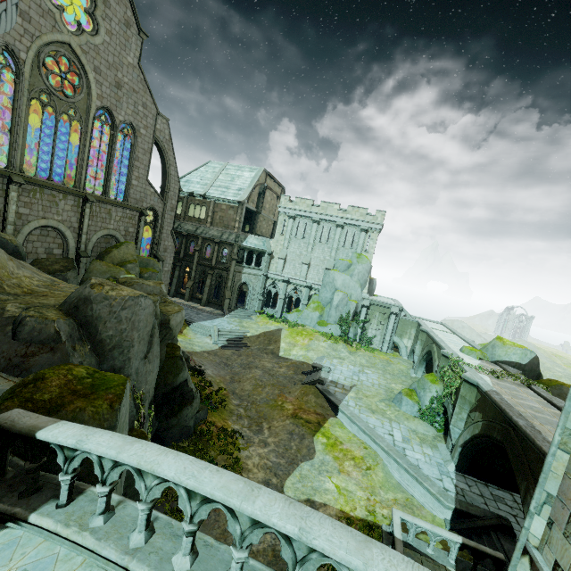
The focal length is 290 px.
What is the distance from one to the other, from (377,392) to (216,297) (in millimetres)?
26607

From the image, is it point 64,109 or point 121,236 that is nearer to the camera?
point 64,109

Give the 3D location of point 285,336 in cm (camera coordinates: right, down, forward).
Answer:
(5, 571, 3175)

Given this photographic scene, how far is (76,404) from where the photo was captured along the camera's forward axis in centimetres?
604

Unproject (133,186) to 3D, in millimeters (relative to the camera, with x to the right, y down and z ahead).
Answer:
(-14253, -9321, 26750)

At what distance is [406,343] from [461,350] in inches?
495

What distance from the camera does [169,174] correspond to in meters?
30.6

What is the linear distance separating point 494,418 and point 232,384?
16.8m

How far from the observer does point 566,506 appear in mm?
5250

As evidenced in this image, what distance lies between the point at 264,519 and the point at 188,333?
28.1 meters

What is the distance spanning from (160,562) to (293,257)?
36188 millimetres

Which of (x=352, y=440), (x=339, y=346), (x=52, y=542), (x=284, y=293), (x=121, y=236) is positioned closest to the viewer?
(x=52, y=542)

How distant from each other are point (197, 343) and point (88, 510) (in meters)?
24.2

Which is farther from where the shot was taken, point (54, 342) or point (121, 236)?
point (121, 236)

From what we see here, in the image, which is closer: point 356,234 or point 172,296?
point 356,234

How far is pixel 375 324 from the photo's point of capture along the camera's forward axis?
35781 mm

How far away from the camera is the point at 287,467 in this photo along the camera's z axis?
1491 cm

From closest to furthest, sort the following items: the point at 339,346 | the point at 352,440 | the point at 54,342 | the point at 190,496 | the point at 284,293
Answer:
1. the point at 190,496
2. the point at 54,342
3. the point at 352,440
4. the point at 339,346
5. the point at 284,293

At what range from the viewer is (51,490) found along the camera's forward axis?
14.3ft

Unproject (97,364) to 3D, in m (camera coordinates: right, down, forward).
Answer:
(-6.03, 2.54, 9.17)

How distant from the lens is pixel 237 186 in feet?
129

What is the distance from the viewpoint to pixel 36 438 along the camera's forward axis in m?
4.21

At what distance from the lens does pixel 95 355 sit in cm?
925
